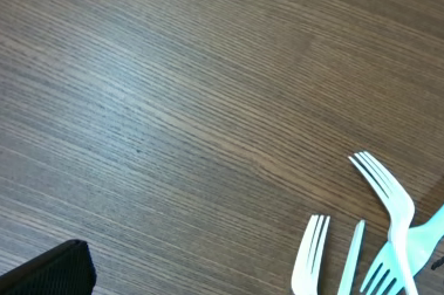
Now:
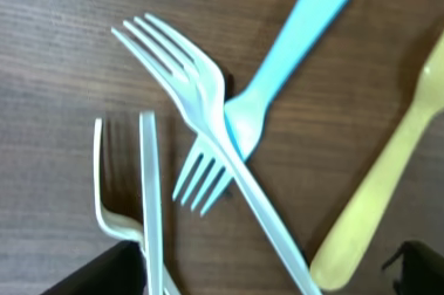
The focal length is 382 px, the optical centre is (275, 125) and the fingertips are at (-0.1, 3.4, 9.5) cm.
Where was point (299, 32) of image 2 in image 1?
out of view
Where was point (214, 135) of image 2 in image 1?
[397, 251]
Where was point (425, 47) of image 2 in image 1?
out of view
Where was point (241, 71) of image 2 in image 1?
[420, 208]
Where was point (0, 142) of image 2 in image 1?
[238, 211]
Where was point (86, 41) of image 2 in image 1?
[320, 158]
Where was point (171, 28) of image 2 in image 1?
[380, 165]
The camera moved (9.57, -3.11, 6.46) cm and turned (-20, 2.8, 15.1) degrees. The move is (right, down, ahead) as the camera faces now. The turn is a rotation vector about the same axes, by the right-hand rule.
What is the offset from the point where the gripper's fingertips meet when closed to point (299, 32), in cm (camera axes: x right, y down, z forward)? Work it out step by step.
In image 1: out of view, so can't triangulate
Estimated depth ~ 17.7 cm
Right of the camera = (x - centre x) * depth / focal length = (299 - 275) * 17.7 / 382 = 1.1 cm
Down from the camera = (y - centre y) * depth / focal length = (32 - 125) * 17.7 / 382 = -4.3 cm
Offset = (right, down, depth) - fingertips = (1.1, -4.3, 17.7) - (-0.1, 3.4, 9.5) = (1.2, -7.7, 8.2) cm
If I closed now, would that point be between the fingertips? no
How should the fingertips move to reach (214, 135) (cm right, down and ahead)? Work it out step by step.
In image 1: (397, 251)
Lens distortion: small
With the camera's turn undone = (397, 251) rotated by (20, -2.8, -15.1) degrees = (383, 83)
Disparity in x = 383 - 214 = 169 px
Pixels from centre = 383 - 275 = 108 px
Depth = (focal length * move right - pixels from centre * move ahead) / disparity = (382 * 9.57 - 108 * 6.46) / 169 = (3655.74 - 697.68) / 169 = 2958.06 / 169 = 17.5 cm
Right of the camera = (x - centre x) * depth / focal length = (214 - 275) * 17.5 / 382 = -2.8 cm
Down from the camera = (y - centre y) * depth / focal length = (135 - 125) * 17.5 / 382 = 0.5 cm
Offset = (right, down, depth) - fingertips = (-2.8, 0.5, 17.5) - (-0.1, 3.4, 9.5) = (-2.7, -2.9, 8.0) cm
If I closed now, would that point be between the fingertips? no
